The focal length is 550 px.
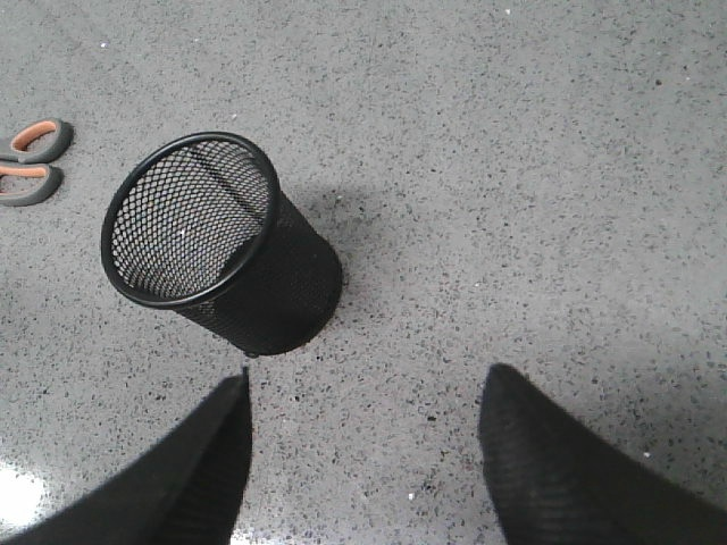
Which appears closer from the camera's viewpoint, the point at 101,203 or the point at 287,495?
the point at 287,495

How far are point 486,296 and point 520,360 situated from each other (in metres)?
0.038

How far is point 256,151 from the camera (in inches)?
10.08

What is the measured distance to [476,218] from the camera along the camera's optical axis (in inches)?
12.36

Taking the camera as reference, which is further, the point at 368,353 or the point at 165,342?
the point at 165,342

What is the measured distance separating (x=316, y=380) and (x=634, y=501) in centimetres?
24.6

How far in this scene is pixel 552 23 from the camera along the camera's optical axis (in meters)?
0.353

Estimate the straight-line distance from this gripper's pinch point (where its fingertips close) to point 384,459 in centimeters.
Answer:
17.2

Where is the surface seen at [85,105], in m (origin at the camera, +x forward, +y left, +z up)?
(0.456, 0.229, 0.126)

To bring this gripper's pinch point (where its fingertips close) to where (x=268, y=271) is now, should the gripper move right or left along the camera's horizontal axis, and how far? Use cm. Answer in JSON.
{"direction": "left", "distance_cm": 4.5}

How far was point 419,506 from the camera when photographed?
263mm

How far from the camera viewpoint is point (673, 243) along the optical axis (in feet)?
0.910

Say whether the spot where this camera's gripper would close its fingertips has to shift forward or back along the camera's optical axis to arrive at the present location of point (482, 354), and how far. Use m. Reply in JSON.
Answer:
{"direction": "forward", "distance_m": 0.165}

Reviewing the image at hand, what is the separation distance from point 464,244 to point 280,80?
0.193 meters

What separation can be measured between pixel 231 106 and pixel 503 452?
36.2cm

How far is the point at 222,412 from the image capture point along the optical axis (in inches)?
3.72

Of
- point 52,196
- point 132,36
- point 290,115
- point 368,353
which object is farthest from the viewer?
point 132,36

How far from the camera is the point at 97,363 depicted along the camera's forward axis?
1.145 feet

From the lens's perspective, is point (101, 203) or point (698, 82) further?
point (101, 203)

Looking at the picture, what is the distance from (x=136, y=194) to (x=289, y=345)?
0.363 ft

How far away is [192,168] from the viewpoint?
0.283 metres

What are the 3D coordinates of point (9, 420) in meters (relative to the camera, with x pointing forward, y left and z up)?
(0.351, 0.224, -0.100)

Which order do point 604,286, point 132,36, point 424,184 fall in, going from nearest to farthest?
point 604,286 → point 424,184 → point 132,36

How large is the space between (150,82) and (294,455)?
31.8cm

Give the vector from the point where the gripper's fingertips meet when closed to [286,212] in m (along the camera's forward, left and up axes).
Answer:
(0.142, 0.038, 0.054)

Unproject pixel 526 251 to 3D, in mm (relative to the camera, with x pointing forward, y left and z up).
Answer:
(298, -85, 5)

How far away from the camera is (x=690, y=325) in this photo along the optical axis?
0.853 feet
